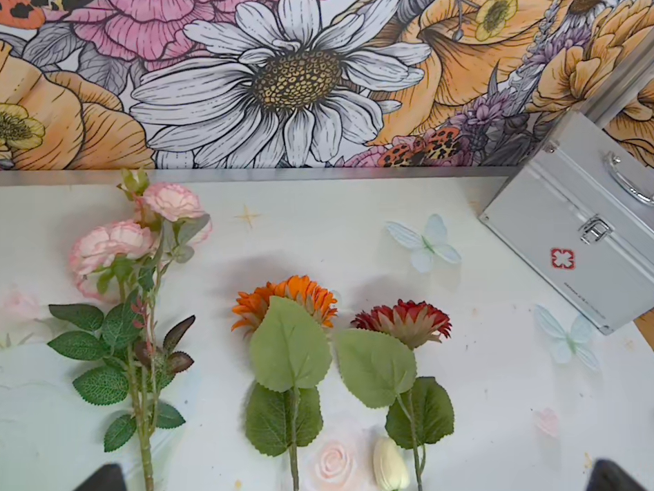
Q1. distance camera the white bud located at (391, 463)
A) 62.2 centimetres
B) 42.3 centimetres
A1. B

Q2. The dark red flower located at (402, 318) — depth?
A) 28.2 centimetres
B) 16.7 centimetres
C) 47.8 centimetres
A2. C

Q3. How far away does the spot at pixel (39, 37) sit from the point where this was shot?
A) 40.5 centimetres
B) 24.7 centimetres
A3. A

Q4. Is the spot at pixel (643, 286) located more distant from the camera compared to the spot at pixel (123, 364)?
A) No
B) Yes
A4. B

Q5. which is deeper the spot at pixel (235, 451) or the spot at pixel (17, 168)
A) the spot at pixel (235, 451)
B) the spot at pixel (17, 168)
A5. B

Q6. How far is the dark red flower located at (402, 318) to the white bud located at (391, 463)?
A) 6.1 centimetres
B) 18.6 centimetres
C) 12.8 centimetres
D) 8.8 centimetres
A6. C

Q7. which one closer to camera, the spot at pixel (187, 3) or the spot at pixel (367, 163)?
A) the spot at pixel (187, 3)
B) the spot at pixel (367, 163)
A7. A

